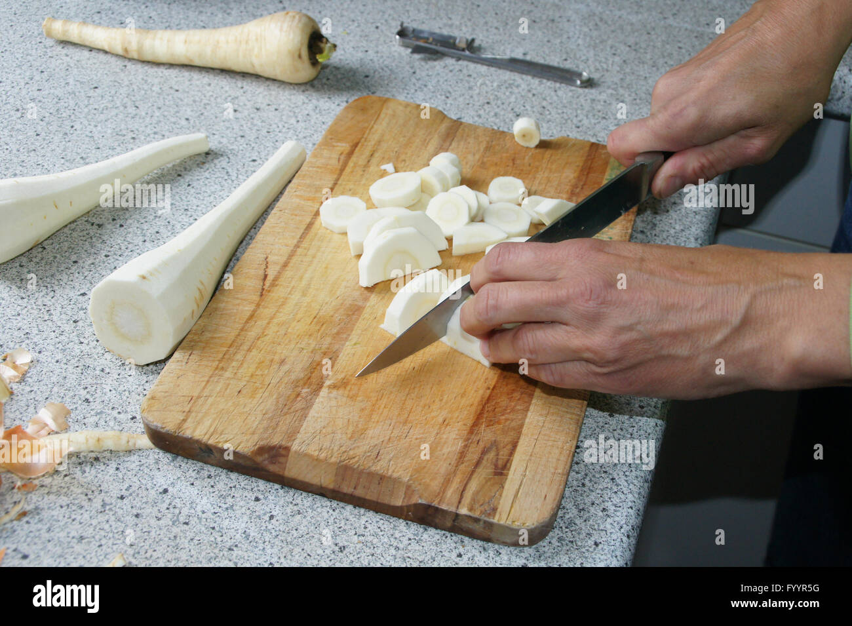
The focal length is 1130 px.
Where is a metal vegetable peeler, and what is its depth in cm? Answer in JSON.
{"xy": [486, 59], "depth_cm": 90.8}
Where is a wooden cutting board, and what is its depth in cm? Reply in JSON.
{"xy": [332, 332], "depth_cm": 67.3}
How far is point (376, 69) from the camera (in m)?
0.907
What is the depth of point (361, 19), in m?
0.961
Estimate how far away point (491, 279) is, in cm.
63.1
